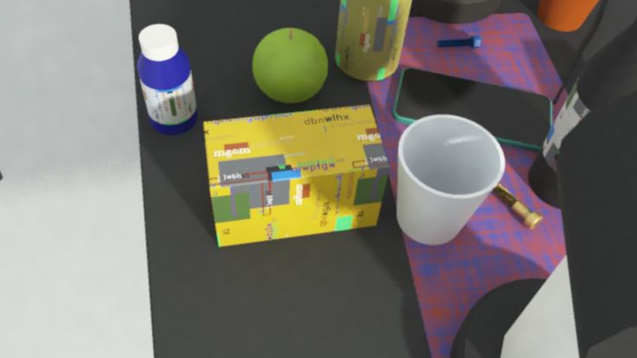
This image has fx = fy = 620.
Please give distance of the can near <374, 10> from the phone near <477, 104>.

The distance separating the can near <374, 10> and the phone near <477, 104> is roughly 14.2 centimeters.

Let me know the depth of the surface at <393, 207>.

The surface at <393, 207> appears at a camera distance of 53.5 centimeters.

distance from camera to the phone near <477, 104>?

The camera is separated from the phone near <477, 104> by 60.1 centimeters.

